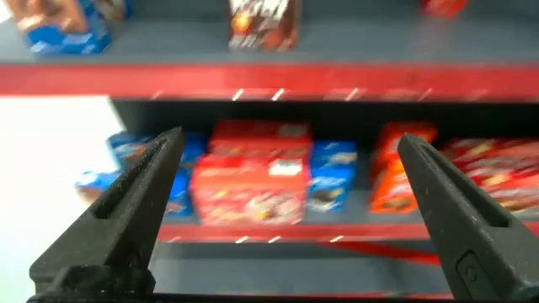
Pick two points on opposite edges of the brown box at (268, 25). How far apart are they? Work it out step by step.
Actual span ≈ 8.5 cm
Endpoints: (230, 25), (298, 25)
Apparent span = 298 − 230 = 68 px
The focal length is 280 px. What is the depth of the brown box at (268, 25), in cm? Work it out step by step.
Distance = focal length × actual span ÷ apparent span = 280 × 8.5 ÷ 68 = 35.0 cm
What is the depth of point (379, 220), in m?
0.68
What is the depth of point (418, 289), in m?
0.94
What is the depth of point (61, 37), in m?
0.35
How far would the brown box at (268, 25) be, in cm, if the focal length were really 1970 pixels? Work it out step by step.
Distance = focal length × actual span ÷ apparent span = 1970 × 8.5 ÷ 68 = 246.2 cm
